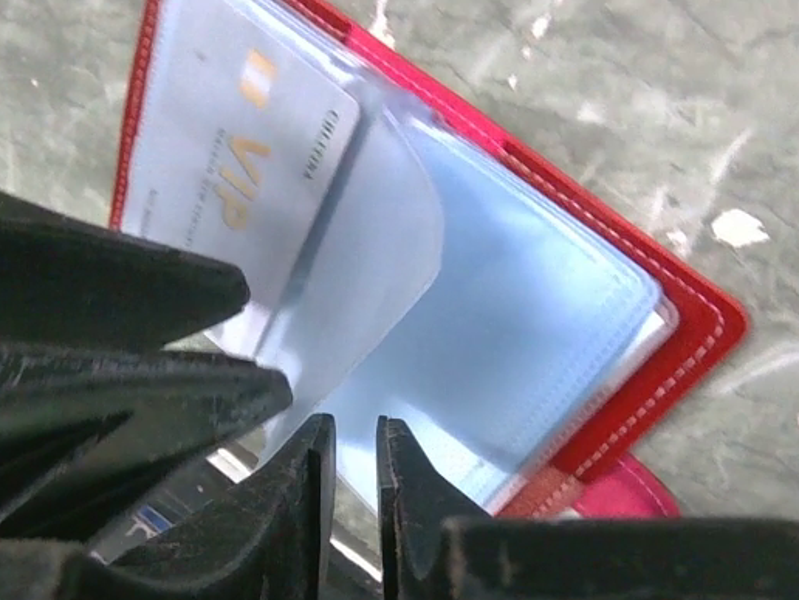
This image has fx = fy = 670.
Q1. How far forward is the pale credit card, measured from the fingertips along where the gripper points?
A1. 5.5 centimetres

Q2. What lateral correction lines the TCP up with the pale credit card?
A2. 2.5 centimetres left

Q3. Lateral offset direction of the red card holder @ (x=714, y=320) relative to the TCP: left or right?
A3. Right

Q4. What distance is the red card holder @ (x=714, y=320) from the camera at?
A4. 12.6 centimetres

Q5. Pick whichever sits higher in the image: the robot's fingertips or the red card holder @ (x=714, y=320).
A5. The red card holder @ (x=714, y=320)

